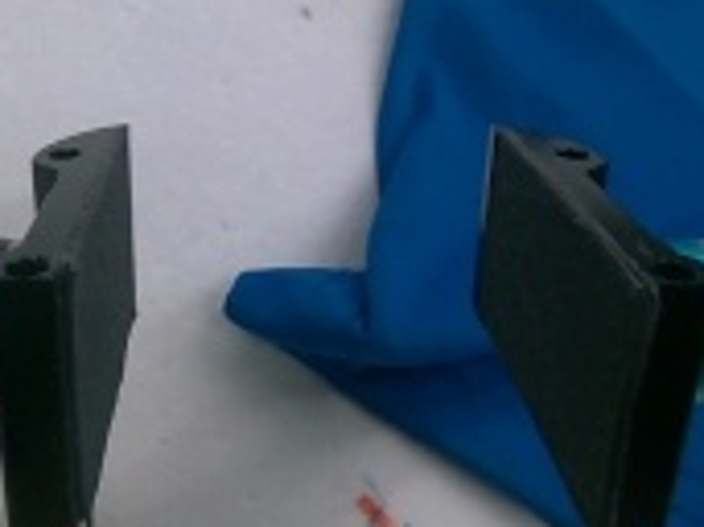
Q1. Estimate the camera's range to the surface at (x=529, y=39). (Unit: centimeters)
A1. 18.6 cm

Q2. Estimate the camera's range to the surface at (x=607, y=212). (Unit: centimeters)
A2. 9.0 cm

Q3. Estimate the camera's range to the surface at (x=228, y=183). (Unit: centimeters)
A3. 14.5 cm

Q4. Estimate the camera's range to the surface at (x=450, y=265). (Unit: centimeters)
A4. 15.4 cm

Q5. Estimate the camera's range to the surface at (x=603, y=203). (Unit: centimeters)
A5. 9.2 cm

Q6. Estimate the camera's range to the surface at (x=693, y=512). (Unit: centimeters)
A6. 14.5 cm

